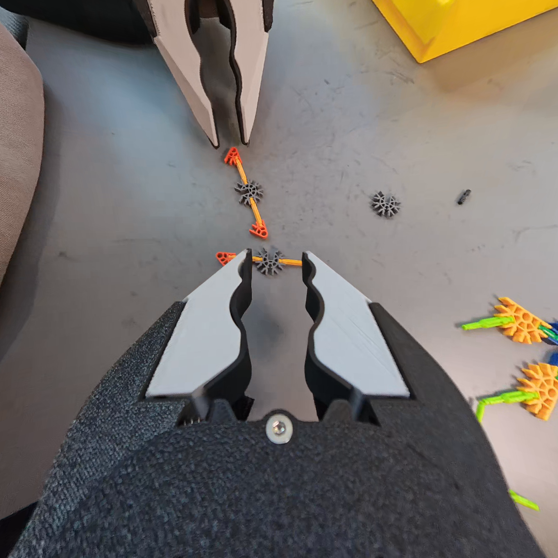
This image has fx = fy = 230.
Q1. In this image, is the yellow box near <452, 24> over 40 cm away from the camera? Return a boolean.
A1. false

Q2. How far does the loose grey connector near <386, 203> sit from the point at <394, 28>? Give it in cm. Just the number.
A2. 18.3

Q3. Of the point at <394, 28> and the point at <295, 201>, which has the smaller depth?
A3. point at <295, 201>

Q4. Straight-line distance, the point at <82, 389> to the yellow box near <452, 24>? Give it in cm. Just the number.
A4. 38.9

